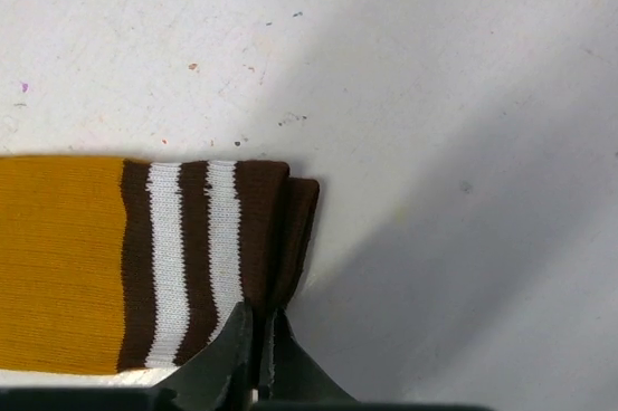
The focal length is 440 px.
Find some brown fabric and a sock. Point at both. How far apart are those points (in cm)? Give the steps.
Brown fabric: pixel (139, 279), depth ≈ 16.0 cm
Sock: pixel (94, 266), depth ≈ 16.2 cm
Offset in the image plane ≈ 1.8 cm
Depth offset = 16.2 − 16.0 = 0.2 cm
Distance = √(offset in the image plane² + depth offset²) = √(1.8² + 0.2²) = 1.8 cm
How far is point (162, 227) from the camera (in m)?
0.156
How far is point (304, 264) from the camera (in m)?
0.152
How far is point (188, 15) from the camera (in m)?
0.151
